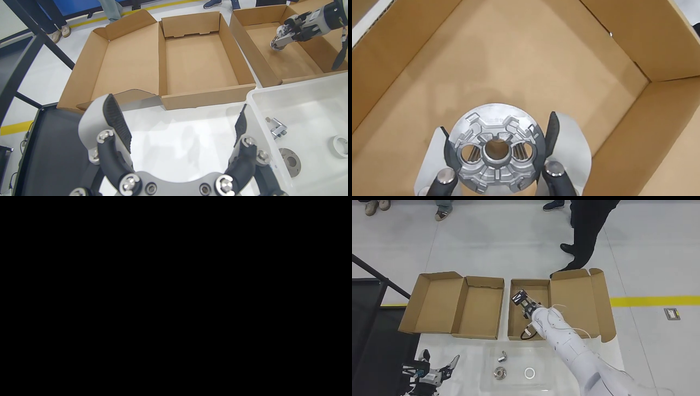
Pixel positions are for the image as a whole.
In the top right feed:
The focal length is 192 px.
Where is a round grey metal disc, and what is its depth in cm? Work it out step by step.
Location: (496, 159)
Opposite edges: (487, 104), (510, 193)
Span in the image = √((510 − 487)² + (193 − 104)²) = 92 px
Actual span ≈ 5.4 cm
Distance from the camera = focal length × actual span / span in the image = 192 × 5.4 / 92 = 11.3 cm
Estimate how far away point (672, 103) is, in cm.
18.6
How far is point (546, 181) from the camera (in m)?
0.084
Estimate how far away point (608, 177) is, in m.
0.194
